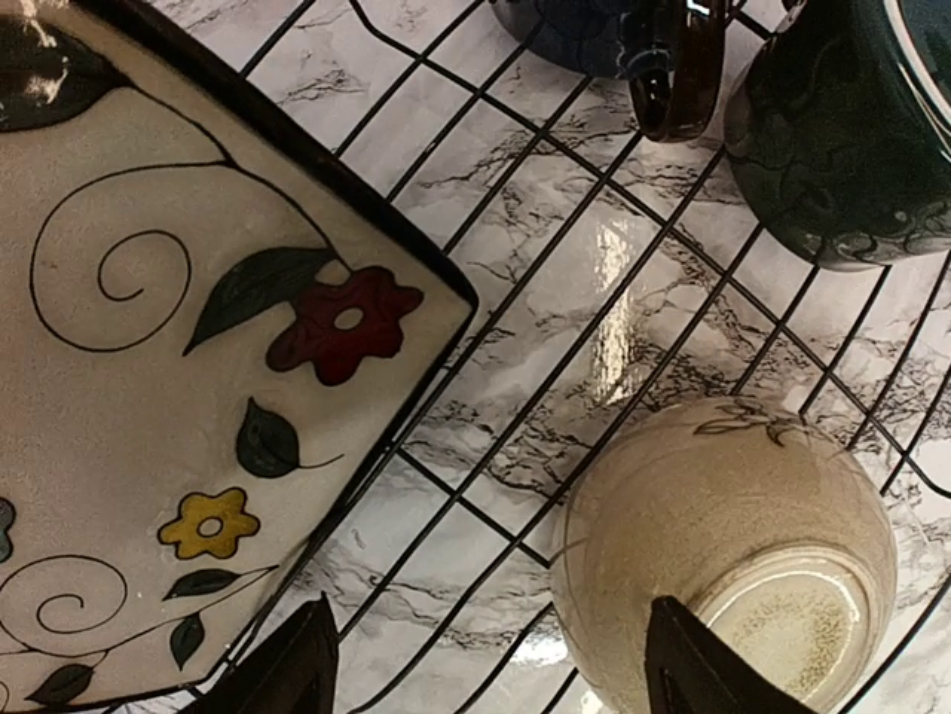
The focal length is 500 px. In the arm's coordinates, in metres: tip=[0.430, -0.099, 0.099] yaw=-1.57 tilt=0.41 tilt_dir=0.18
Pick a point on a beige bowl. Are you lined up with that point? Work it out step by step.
Beige bowl: pixel (728, 506)
Spot straight below the gripper: (509, 501)
Gap right in the picture ≈ 0.055 m
Gap up in the picture ≈ 0.020 m
Picture right, in the arm's axes = (cos(yaw), sin(yaw)) = (cos(-1.57), sin(-1.57)) = (0.001, -1.000)
Picture up, in the arm's axes = (-sin(yaw), cos(yaw)) = (1.000, 0.001)
Move = gap right · picture right + gap up · picture up = 0.055 · (0.001, -1.000) + 0.020 · (1.000, 0.001) = (0.020, -0.055) m
Goal = tip + move = (0.430, -0.099) + (0.020, -0.055) = (0.450, -0.154) m
Length of the move = √(0.020² + (-0.055)²) = 0.059 m
Lined up (within 0.02 m)? 0.059 ≥ 0.02, so no
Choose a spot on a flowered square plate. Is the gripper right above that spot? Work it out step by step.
Flowered square plate: pixel (226, 319)
Spot straight below the gripper: (509, 501)
Gap right in the picture ≈ -0.061 m
Gap up in the picture ≈ 0.065 m
Picture right, in the arm's axes = (cos(yaw), sin(yaw)) = (cos(-1.57), sin(-1.57)) = (0.001, -1.000)
Picture up, in the arm's axes = (-sin(yaw), cos(yaw)) = (1.000, 0.001)
Move = gap right · picture right + gap up · picture up = -0.061 · (0.001, -1.000) + 0.065 · (1.000, 0.001) = (0.065, 0.061) m
Goal = tip + move = (0.430, -0.099) + (0.065, 0.061) = (0.495, -0.038) m
Length of the move = √(0.065² + 0.061²) = 0.089 m
Lined up (within 0.02 m)? 0.089 ≥ 0.02, so no
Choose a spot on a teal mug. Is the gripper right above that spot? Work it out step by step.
Teal mug: pixel (840, 110)
Spot straight below the gripper: (509, 501)
Gap right in the picture ≈ 0.085 m
Gap up in the picture ≈ 0.112 m
Picture right, in the arm's axes = (cos(yaw), sin(yaw)) = (cos(-1.57), sin(-1.57)) = (0.001, -1.000)
Picture up, in the arm's axes = (-sin(yaw), cos(yaw)) = (1.000, 0.001)
Move = gap right · picture right + gap up · picture up = 0.085 · (0.001, -1.000) + 0.112 · (1.000, 0.001) = (0.112, -0.085) m
Goal = tip + move = (0.430, -0.099) + (0.112, -0.085) = (0.542, -0.184) m
Length of the move = √(0.112² + (-0.085)²) = 0.141 m
Lined up (within 0.02 m)? 0.141 ≥ 0.02, so no
